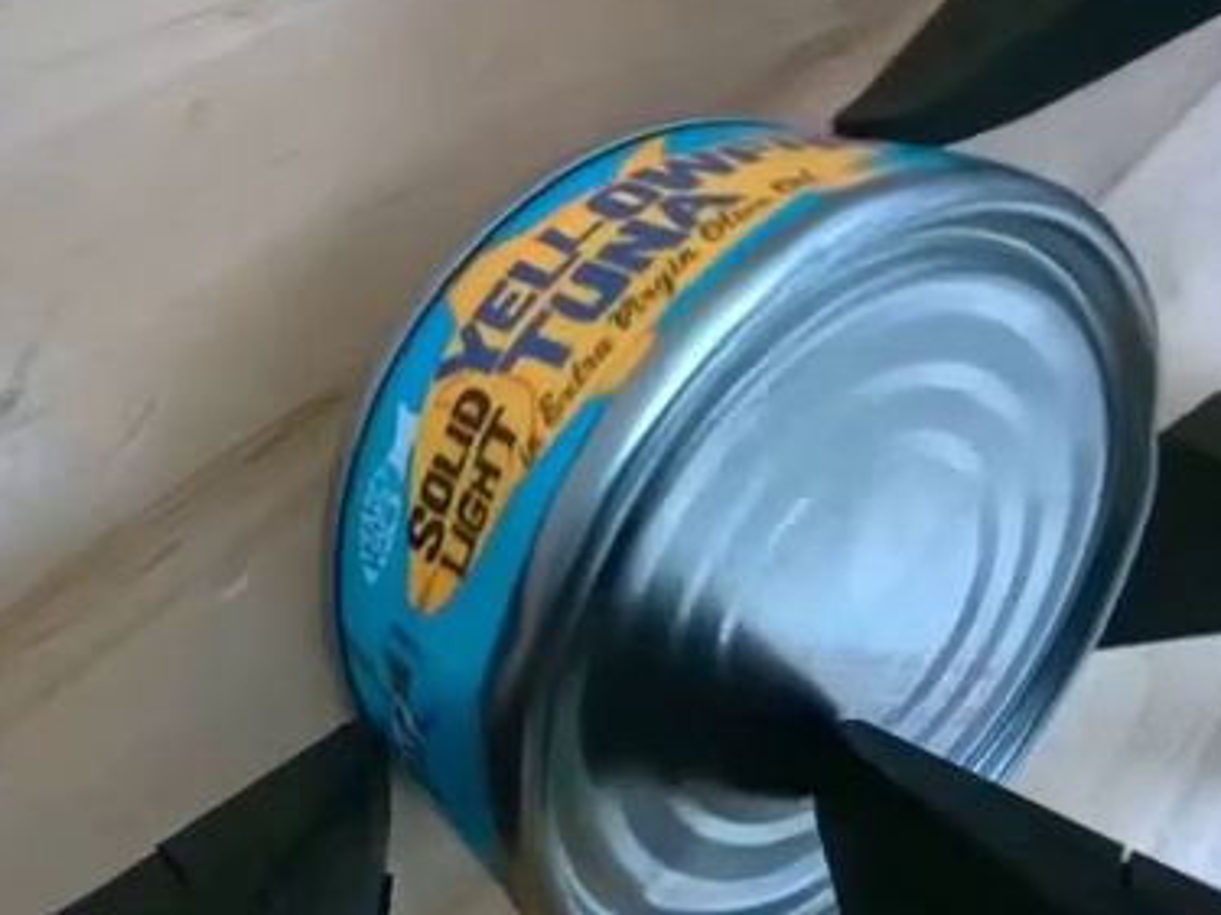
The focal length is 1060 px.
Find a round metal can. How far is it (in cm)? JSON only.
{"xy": [757, 405], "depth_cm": 8.6}
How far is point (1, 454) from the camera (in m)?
0.09
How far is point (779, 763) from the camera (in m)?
0.10
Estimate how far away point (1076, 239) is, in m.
0.10
